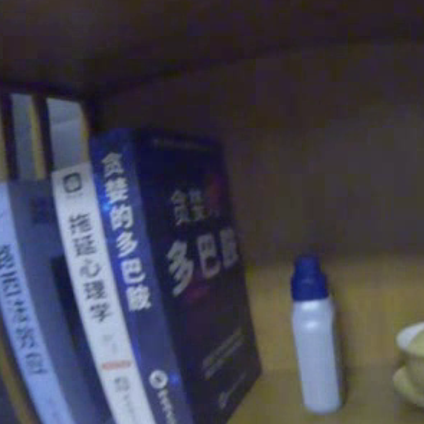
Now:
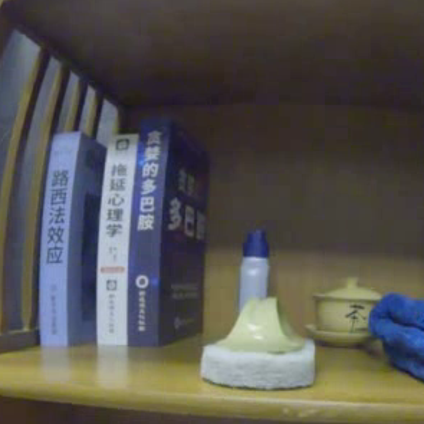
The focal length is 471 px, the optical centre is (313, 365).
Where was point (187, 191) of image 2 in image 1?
[193, 218]
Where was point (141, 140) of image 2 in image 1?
[96, 171]
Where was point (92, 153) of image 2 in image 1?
[38, 200]
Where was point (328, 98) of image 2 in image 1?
[366, 35]
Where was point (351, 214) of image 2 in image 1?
out of view
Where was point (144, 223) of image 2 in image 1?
[136, 299]
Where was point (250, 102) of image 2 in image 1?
[256, 56]
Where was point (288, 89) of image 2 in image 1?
[304, 32]
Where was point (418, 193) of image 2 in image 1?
out of view
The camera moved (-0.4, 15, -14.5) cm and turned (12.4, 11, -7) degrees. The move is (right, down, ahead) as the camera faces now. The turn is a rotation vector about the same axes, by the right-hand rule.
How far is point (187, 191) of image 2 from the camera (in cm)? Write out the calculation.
Same point in image 1: (193, 218)
Lens distortion: too large to triangulate
Depth ≈ 47.9 cm
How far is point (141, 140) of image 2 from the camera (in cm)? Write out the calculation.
Same point in image 1: (96, 171)
Lens distortion: too large to triangulate
Depth ≈ 40.3 cm
